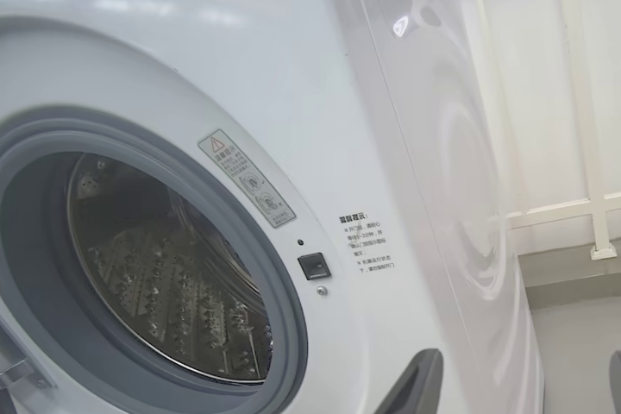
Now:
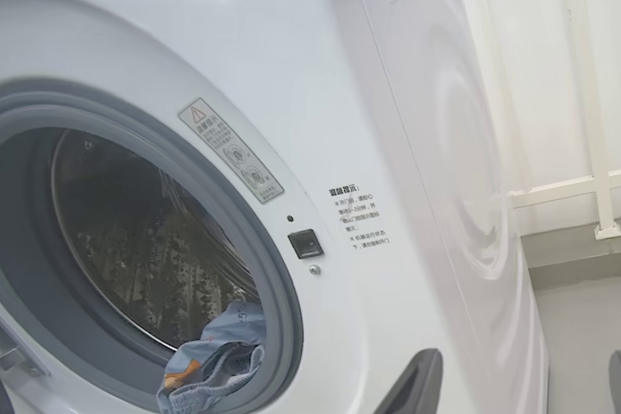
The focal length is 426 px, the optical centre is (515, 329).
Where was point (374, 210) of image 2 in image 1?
[381, 236]
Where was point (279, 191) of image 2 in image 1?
[291, 216]
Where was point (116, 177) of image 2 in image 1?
[128, 195]
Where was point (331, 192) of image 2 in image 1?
[341, 220]
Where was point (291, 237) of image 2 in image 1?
[301, 260]
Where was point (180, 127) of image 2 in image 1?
[199, 155]
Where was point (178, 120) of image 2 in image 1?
[198, 148]
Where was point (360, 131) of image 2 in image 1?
[370, 165]
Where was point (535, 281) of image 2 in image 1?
[531, 300]
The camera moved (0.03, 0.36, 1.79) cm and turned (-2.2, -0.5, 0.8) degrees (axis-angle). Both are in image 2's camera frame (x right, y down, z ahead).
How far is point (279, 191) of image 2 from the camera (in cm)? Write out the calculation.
Match in image 1: (291, 216)
Lens distortion: small
Without the rotation = (291, 216) rotated by (2.2, 0.5, -0.8) degrees = (292, 202)
Shift in x = 292 - 279 = 13 px
Pixels from centre = 292 - 515 = -223 px
Depth = (focal length × move right - pixels from centre × move ahead) / shift = (426 × 0.03 - (-223) × 1.79) / 13 = (12.78 - (-399.17)) / 13 = 411.95 / 13 = 31.7 cm
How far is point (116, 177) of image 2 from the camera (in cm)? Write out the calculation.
Match in image 1: (128, 195)
Lens distortion: too large to triangulate
Depth by eye ≈ 51.2 cm
